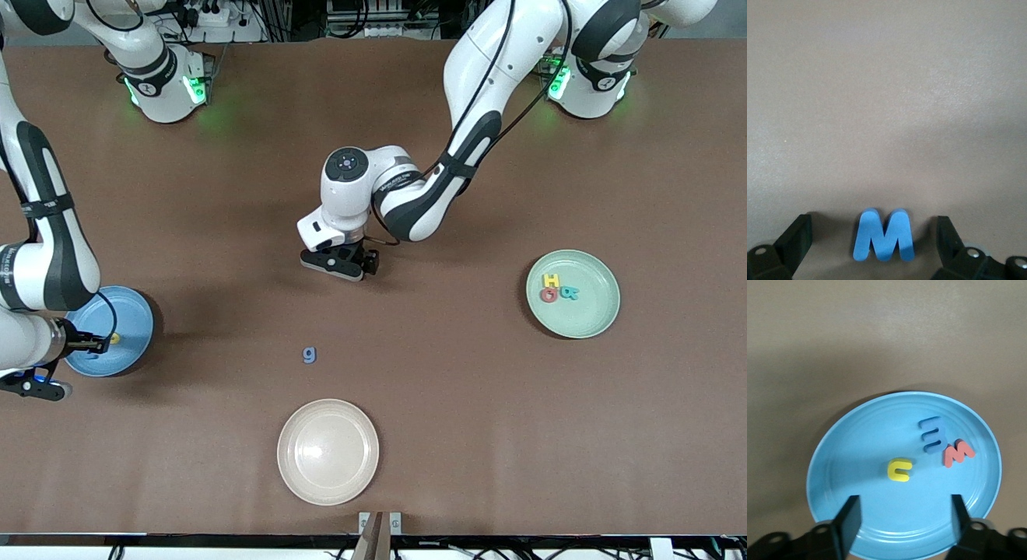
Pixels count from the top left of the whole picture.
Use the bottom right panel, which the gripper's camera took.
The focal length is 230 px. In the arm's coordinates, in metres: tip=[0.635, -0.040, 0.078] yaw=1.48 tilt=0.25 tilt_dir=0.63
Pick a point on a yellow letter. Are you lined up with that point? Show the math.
Yellow letter: at (897, 467)
Where the gripper would land: (897, 458)
Error right in the image: about -0.001 m
Error up in the image: about -0.009 m
Image right, in the arm's axes = (cos(yaw), sin(yaw)) = (cos(1.48), sin(1.48)) = (0.091, 0.996)
Image up, in the arm's axes = (-sin(yaw), cos(yaw)) = (-0.996, 0.091)
Move = error right * image right + error up * image up = -0.001 * (0.091, 0.996) + (-0.009) * (-0.996, 0.091) = (0.009, -0.002) m
Target = tip + move = (0.635, -0.040) + (0.009, -0.002) = (0.644, -0.042) m
Distance to move = sqrt(0.009^2 + (-0.002)^2) = 0.009 m
Lined up (within 0.02 m)? 0.009 < 0.02, so yes
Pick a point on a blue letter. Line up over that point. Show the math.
Blue letter: at (934, 434)
Where the gripper would land: (897, 458)
Error right in the image: about 0.039 m
Error up in the image: about 0.022 m
Image right, in the arm's axes = (cos(yaw), sin(yaw)) = (cos(1.48), sin(1.48)) = (0.091, 0.996)
Image up, in the arm's axes = (-sin(yaw), cos(yaw)) = (-0.996, 0.091)
Move = error right * image right + error up * image up = 0.039 * (0.091, 0.996) + 0.022 * (-0.996, 0.091) = (-0.018, 0.041) m
Target = tip + move = (0.635, -0.040) + (-0.018, 0.041) = (0.617, 0.001) m
Distance to move = sqrt((-0.018)^2 + 0.041^2) = 0.045 m
Lined up already (within 0.02 m)? 0.045 >= 0.02, so no
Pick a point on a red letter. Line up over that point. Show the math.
Red letter: at (958, 453)
Where the gripper would land: (897, 458)
Error right in the image: about 0.063 m
Error up in the image: about 0.000 m
Image right, in the arm's axes = (cos(yaw), sin(yaw)) = (cos(1.48), sin(1.48)) = (0.091, 0.996)
Image up, in the arm's axes = (-sin(yaw), cos(yaw)) = (-0.996, 0.091)
Move = error right * image right + error up * image up = 0.063 * (0.091, 0.996) + 0.000 * (-0.996, 0.091) = (0.006, 0.063) m
Target = tip + move = (0.635, -0.040) + (0.006, 0.063) = (0.641, 0.023) m
Distance to move = sqrt(0.006^2 + 0.063^2) = 0.063 m
Lined up already (within 0.02 m)? 0.063 >= 0.02, so no
